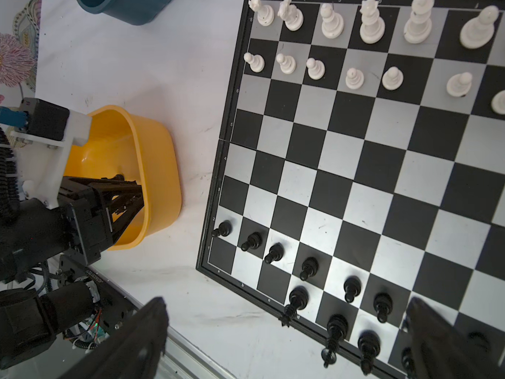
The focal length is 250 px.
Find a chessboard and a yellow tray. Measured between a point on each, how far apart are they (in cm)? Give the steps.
Chessboard: at (423, 181), depth ≈ 20.5 cm
Yellow tray: at (141, 151), depth ≈ 28.2 cm
Difference in the image plane ≈ 28.2 cm
Depth difference = 28.2 − 20.5 = 7.7 cm
Total distance = √(difference in the image plane² + depth difference²) = √(28.2² + 7.7²) = 29.2 cm
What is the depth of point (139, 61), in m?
0.365
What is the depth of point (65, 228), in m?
0.243
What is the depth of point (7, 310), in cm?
32.9
